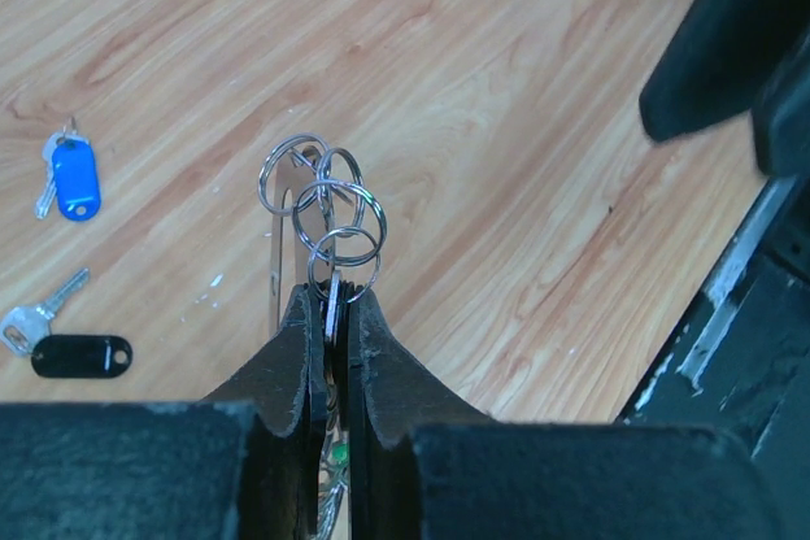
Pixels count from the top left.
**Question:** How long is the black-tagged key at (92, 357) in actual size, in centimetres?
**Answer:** 4.8

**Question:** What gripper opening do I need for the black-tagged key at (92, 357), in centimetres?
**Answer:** 2.1

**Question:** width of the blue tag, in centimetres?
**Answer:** 2.2

